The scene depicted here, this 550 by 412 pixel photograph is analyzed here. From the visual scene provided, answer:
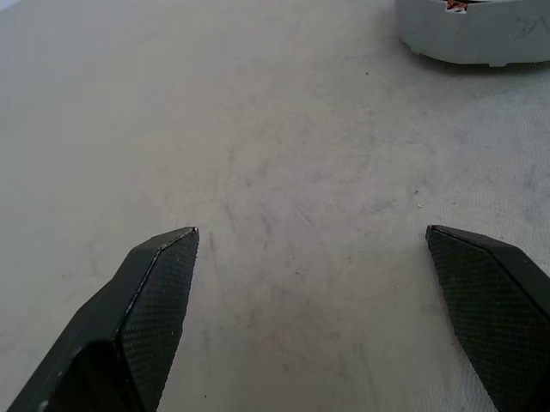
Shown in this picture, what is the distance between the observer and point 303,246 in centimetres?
11.5

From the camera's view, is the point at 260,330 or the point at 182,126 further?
the point at 182,126

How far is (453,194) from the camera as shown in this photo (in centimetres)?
11.2

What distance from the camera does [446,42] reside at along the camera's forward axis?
0.13m

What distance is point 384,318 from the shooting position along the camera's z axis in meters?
0.10

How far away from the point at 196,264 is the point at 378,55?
13.4 cm

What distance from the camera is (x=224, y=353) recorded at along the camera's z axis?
0.10 meters

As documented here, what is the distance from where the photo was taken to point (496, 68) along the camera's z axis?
14.0cm

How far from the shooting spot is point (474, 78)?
140mm

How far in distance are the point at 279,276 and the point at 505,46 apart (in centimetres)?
11.9

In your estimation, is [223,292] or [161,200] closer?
[223,292]

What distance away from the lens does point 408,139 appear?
130mm

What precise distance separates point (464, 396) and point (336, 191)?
7.2 cm

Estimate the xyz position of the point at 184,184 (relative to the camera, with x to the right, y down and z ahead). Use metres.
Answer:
(-0.040, -0.010, 0.150)

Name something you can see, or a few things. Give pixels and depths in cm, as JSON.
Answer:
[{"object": "housing", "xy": [473, 39], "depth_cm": 12.7}]

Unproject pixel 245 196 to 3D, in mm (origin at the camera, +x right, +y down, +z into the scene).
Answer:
(-12, -4, 136)

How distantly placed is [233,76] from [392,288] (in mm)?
148

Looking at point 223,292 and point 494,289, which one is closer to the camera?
point 494,289
